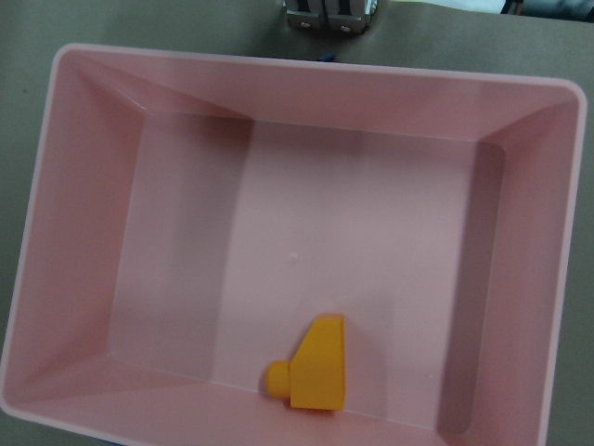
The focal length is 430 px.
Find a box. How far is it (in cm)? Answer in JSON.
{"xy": [224, 199], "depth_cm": 36.1}
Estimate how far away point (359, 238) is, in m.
0.340
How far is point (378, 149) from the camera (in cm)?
34.2
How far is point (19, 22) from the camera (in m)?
0.411
